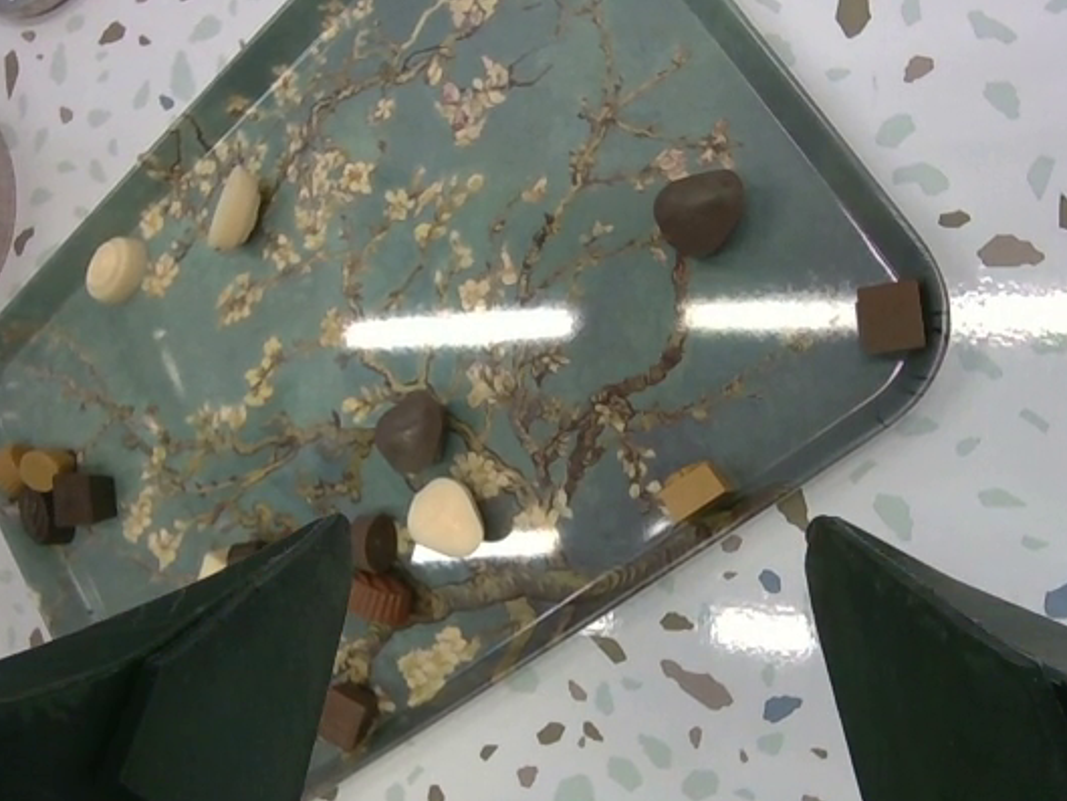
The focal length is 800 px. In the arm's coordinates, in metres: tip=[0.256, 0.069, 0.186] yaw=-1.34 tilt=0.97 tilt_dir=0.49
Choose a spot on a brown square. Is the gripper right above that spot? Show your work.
Brown square: pixel (888, 307)
Going straight down, the gripper lands at: (729, 504)
Error right in the picture ≈ 0.057 m
Error up in the picture ≈ 0.070 m
Picture right, in the arm's axes = (cos(yaw), sin(yaw)) = (cos(-1.34), sin(-1.34)) = (0.229, -0.973)
Picture up, in the arm's axes = (-sin(yaw), cos(yaw)) = (0.973, 0.229)
Move = error right · picture right + error up · picture up = 0.057 · (0.229, -0.973) + 0.070 · (0.973, 0.229) = (0.081, -0.039) m
Target = tip + move = (0.256, 0.069) + (0.081, -0.039) = (0.337, 0.030) m
Length of the move = √(0.081² + (-0.039)²) = 0.090 m
Lined up (within 0.02 m)? 0.090 ≥ 0.02, so no
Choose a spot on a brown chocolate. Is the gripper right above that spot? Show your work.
Brown chocolate: pixel (696, 206)
Going straight down, the gripper lands at: (729, 504)
Error right in the picture ≈ -0.008 m
Error up in the picture ≈ 0.108 m
Picture right, in the arm's axes = (cos(yaw), sin(yaw)) = (cos(-1.34), sin(-1.34)) = (0.229, -0.973)
Picture up, in the arm's axes = (-sin(yaw), cos(yaw)) = (0.973, 0.229)
Move = error right · picture right + error up · picture up = -0.008 · (0.229, -0.973) + 0.108 · (0.973, 0.229) = (0.103, 0.033) m
Target = tip + move = (0.256, 0.069) + (0.103, 0.033) = (0.359, 0.102) m
Length of the move = √(0.103² + 0.033²) = 0.108 m
Lined up (within 0.02 m)? 0.108 ≥ 0.02, so no
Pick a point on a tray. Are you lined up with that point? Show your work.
Tray: pixel (462, 120)
Going straight down, the gripper lands at: (729, 504)
Error right in the picture ≈ -0.114 m
Error up in the picture ≈ 0.166 m
Picture right, in the arm's axes = (cos(yaw), sin(yaw)) = (cos(-1.34), sin(-1.34)) = (0.229, -0.973)
Picture up, in the arm's axes = (-sin(yaw), cos(yaw)) = (0.973, 0.229)
Move = error right · picture right + error up · picture up = -0.114 · (0.229, -0.973) + 0.166 · (0.973, 0.229) = (0.135, 0.149) m
Target = tip + move = (0.256, 0.069) + (0.135, 0.149) = (0.391, 0.218) m
Length of the move = √(0.135² + 0.149²) = 0.201 m
Lined up (within 0.02 m)? 0.201 ≥ 0.02, so no
